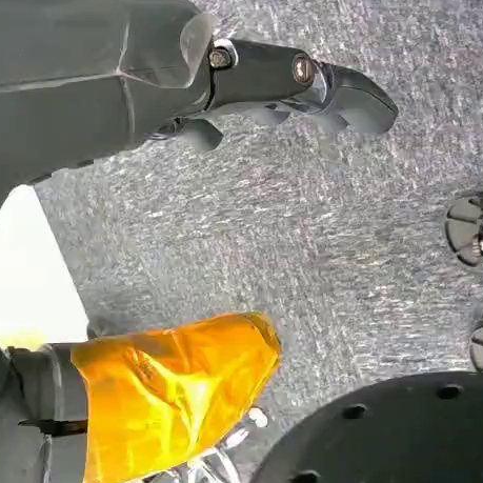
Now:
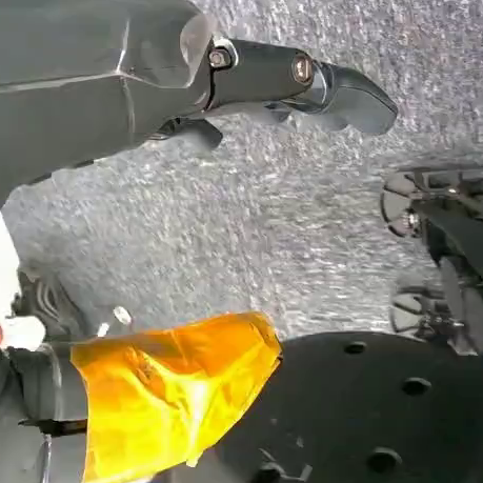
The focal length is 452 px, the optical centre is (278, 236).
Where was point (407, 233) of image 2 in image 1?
[479, 261]
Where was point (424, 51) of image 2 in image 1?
[475, 70]
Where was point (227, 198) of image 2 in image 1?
[284, 241]
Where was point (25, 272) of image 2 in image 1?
[94, 329]
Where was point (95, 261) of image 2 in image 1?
[158, 315]
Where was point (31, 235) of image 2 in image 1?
[97, 294]
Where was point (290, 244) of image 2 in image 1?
[353, 284]
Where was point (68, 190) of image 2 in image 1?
[130, 248]
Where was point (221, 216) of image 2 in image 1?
[279, 260]
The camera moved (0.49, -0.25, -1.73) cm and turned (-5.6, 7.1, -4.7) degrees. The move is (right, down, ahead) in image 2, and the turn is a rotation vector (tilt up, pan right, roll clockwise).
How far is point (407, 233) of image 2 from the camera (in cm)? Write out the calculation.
Same point in image 1: (479, 261)
Lens distortion: small
Corrected for the turn = (479, 261) rotated by (5.6, -7.1, 4.7) degrees = (414, 230)
Disparity in x = 414 − 407 = 7 px, too small to triangulate
Depth ≈ 63.8 cm
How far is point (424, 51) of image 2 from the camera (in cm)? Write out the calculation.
Same point in image 1: (475, 70)
Lens distortion: small
Corrected for the turn = (475, 70) rotated by (5.6, -7.1, 4.7) degrees = (432, 42)
Disparity in y = 42 − 51 = -9 px, too small to triangulate
Depth ≈ 55.6 cm
